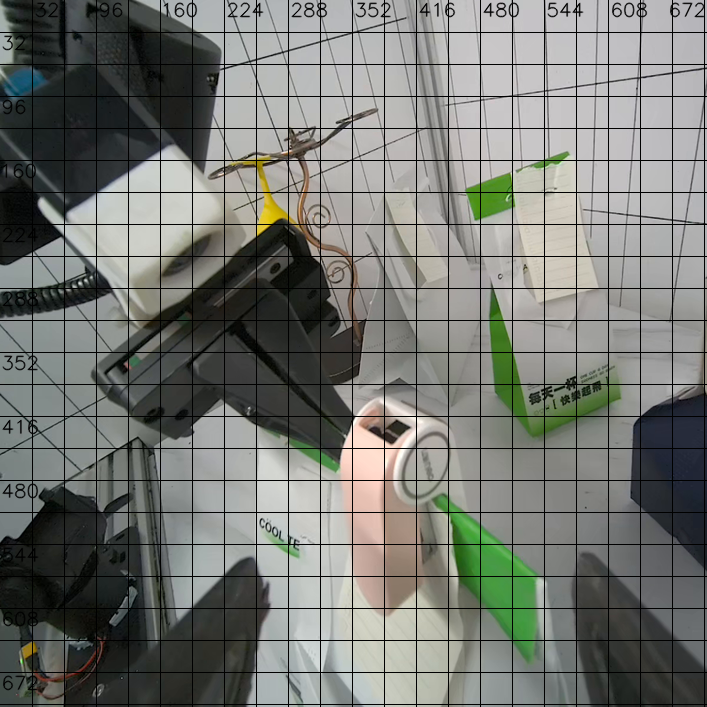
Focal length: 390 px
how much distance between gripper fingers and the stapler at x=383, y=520 1.3 inches
